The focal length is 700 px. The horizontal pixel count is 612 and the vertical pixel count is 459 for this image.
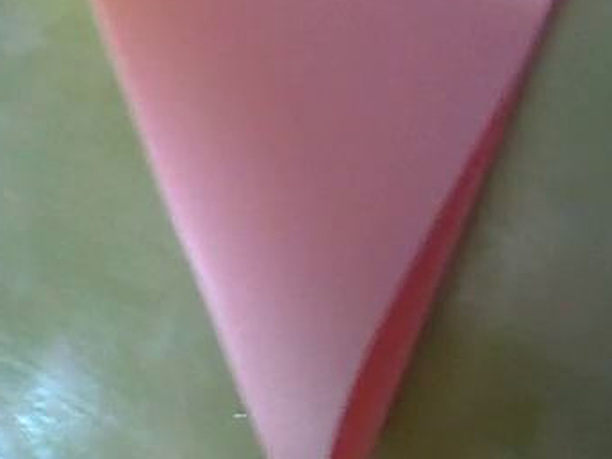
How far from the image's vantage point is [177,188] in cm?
9.5

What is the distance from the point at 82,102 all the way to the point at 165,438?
2.12 inches

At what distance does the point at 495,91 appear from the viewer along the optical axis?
0.070m

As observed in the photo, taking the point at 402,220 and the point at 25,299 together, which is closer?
the point at 402,220

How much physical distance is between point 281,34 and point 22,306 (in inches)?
2.90

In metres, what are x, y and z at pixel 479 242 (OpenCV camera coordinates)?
(0.018, 0.001, 0.074)

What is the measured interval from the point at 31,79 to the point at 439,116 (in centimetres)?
6.7

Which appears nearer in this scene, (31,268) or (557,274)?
(557,274)

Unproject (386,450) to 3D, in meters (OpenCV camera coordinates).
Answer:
(0.010, 0.028, 0.087)

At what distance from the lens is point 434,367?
3.16 inches

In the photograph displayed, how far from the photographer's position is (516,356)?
75 millimetres

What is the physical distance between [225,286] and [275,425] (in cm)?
2.0

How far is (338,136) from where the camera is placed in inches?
3.13

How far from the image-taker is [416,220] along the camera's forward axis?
7.6 cm

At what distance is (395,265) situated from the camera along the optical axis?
0.079 metres

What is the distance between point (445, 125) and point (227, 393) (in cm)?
5.0

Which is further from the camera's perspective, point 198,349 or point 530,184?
point 198,349

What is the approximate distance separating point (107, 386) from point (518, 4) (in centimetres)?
8.5

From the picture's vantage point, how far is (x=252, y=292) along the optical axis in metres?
0.090

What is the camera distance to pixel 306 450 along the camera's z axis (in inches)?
3.61

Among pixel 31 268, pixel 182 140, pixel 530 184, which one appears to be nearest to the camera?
pixel 530 184

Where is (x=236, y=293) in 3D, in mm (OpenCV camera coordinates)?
(-9, 9, 92)

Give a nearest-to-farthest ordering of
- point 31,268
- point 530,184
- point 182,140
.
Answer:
point 530,184, point 182,140, point 31,268
